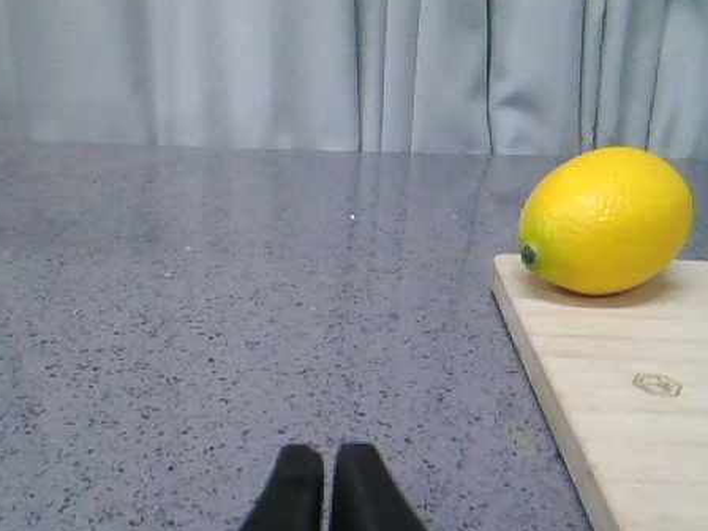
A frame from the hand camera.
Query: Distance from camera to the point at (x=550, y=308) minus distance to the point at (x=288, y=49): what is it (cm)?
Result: -33.3 cm
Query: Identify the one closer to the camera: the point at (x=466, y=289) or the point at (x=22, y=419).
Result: The point at (x=22, y=419)
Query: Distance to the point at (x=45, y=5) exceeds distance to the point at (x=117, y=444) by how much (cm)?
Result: 39.2 cm
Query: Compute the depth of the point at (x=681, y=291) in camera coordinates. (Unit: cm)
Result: 38.9 cm
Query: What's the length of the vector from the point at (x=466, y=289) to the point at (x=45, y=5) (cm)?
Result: 46.6 cm
